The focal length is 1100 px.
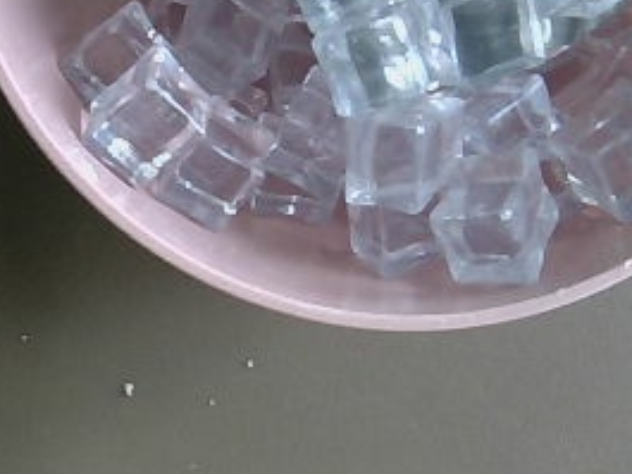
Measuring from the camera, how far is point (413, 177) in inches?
10.46

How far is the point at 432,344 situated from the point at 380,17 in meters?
0.123

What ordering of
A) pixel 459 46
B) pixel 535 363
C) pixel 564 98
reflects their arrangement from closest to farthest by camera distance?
pixel 459 46 < pixel 564 98 < pixel 535 363

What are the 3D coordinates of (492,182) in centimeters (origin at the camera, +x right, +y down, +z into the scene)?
(4.0, -1.2, 26.2)

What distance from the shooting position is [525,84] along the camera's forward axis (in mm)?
272

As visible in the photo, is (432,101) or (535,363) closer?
(432,101)

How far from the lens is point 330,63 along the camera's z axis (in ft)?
0.851

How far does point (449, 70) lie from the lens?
0.263m

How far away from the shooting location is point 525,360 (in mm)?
349

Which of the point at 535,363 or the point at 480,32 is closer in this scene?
the point at 480,32

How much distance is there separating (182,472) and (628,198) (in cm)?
15.5

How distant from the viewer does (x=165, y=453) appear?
0.334m

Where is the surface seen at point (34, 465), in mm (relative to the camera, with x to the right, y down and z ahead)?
(-86, 70, 329)

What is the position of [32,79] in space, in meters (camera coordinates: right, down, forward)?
(-0.064, -0.036, 0.247)

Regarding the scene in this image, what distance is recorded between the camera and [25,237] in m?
0.329

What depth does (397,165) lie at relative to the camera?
10.48 inches

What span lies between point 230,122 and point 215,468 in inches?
4.61

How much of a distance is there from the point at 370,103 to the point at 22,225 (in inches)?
4.87

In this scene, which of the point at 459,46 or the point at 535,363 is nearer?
the point at 459,46

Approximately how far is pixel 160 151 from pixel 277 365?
0.096m

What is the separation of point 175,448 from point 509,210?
0.449 feet

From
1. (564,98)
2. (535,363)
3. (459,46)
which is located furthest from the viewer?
(535,363)

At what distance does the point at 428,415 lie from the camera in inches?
13.58
